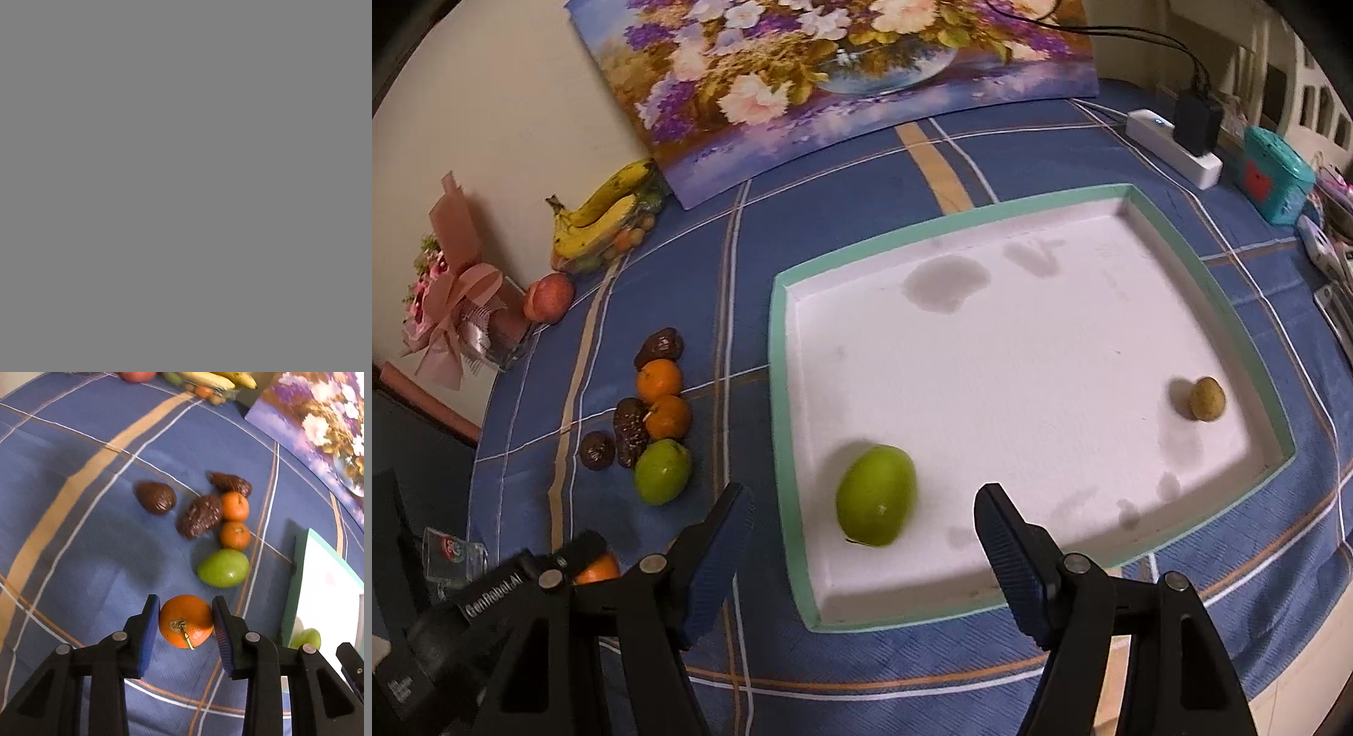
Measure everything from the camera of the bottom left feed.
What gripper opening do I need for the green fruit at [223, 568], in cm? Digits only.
5.4

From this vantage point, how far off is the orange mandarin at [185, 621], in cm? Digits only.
10.4

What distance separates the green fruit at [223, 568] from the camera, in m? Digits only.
0.178

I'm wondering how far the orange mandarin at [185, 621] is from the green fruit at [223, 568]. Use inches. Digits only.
3.4

